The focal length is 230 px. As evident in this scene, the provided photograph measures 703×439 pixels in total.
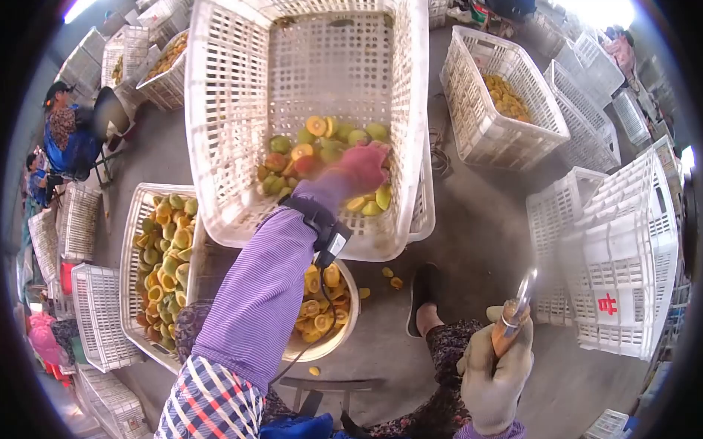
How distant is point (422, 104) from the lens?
24.5cm

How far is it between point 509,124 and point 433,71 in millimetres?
549

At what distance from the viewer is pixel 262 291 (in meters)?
0.20

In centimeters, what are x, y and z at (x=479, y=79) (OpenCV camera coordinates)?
(37.4, -41.1, 49.9)

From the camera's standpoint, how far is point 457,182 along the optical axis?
2.464 ft

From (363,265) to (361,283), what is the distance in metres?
0.06

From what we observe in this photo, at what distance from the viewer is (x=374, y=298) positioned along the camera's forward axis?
2.250 ft

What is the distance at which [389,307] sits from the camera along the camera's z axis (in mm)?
673

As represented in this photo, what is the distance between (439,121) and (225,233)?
2.690 feet

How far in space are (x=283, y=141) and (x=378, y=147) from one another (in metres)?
0.27

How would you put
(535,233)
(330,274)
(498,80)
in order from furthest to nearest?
(498,80) → (535,233) → (330,274)

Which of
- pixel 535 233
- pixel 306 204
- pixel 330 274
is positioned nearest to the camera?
pixel 306 204

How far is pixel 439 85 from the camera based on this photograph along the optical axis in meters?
0.82

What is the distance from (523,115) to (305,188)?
0.86 meters

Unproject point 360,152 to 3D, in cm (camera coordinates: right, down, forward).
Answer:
(1.5, -11.8, 39.1)

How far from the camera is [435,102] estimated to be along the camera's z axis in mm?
797

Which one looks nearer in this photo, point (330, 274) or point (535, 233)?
point (330, 274)

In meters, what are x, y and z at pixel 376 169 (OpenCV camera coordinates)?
(0.042, -0.085, 0.383)

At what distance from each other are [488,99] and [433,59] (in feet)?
1.77

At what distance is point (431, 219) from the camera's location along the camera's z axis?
421mm

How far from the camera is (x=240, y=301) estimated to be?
0.593 feet

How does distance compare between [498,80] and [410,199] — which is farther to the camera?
[498,80]
